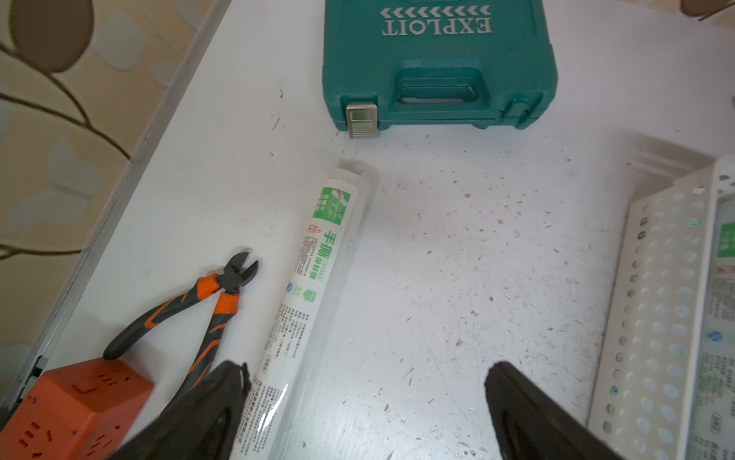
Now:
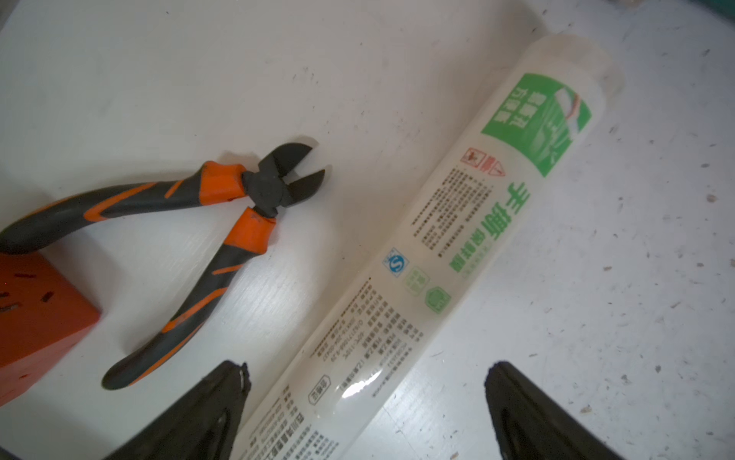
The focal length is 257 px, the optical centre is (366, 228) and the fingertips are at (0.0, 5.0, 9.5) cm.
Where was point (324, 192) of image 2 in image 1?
[261, 271]
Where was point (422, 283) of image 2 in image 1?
[300, 290]
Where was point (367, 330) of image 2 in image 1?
[282, 323]
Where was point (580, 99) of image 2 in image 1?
[341, 190]
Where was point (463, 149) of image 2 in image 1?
[307, 227]
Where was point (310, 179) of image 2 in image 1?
[251, 267]
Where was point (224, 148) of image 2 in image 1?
[205, 269]
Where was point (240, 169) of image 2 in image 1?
[215, 275]
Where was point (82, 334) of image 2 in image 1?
[145, 397]
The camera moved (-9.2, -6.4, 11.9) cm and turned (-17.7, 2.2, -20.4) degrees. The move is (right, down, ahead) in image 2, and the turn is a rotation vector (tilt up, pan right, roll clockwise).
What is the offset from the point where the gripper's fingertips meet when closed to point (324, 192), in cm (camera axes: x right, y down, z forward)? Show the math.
In image 1: (261, 271)
Lens distortion: small
With the camera's turn undone = (261, 271) rotated by (17.7, -2.2, 20.4) degrees = (253, 150)
Parallax in x = 253 - 324 = -71 px
Pixels from centre = 253 - 366 = -113 px
Depth = (focal length * move right - pixels from centre * move ahead) / parallax = (257 * (-9.2) - (-113) * 11.9) / (-71) = (-2364.4 - (-1344.7)) / (-71) = -1019.7 / (-71) = 14.4 cm
Right of the camera = (x - centre x) * depth / focal length = (324 - 366) * 14.4 / 257 = -2.4 cm
Down from the camera = (y - centre y) * depth / focal length = (192 - 228) * 14.4 / 257 = -2.0 cm
From the fingertips = (right, down, depth) - fingertips = (-2.4, -2.0, 14.4) - (0.0, 5.0, 9.5) = (-2.4, -7.0, 4.9) cm
Between the fingers? no
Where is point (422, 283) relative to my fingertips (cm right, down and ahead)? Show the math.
In image 1: (300, 290)
Lens distortion: small
With the camera's turn undone = (300, 290) rotated by (17.7, -2.2, 20.4) degrees = (287, 183)
Parallax in x = 287 - 422 = -135 px
Pixels from centre = 287 - 366 = -79 px
Depth = (focal length * move right - pixels from centre * move ahead) / parallax = (257 * (-9.2) - (-79) * 11.9) / (-135) = (-2364.4 - (-940.1)) / (-135) = -1424.3 / (-135) = 10.6 cm
Right of the camera = (x - centre x) * depth / focal length = (422 - 366) * 10.6 / 257 = 2.3 cm
Down from the camera = (y - centre y) * depth / focal length = (283 - 228) * 10.6 / 257 = 2.3 cm
From the fingertips = (right, down, depth) - fingertips = (2.3, 2.3, 10.6) - (0.0, 5.0, 9.5) = (2.3, -2.7, 1.1) cm
Between the fingers? no
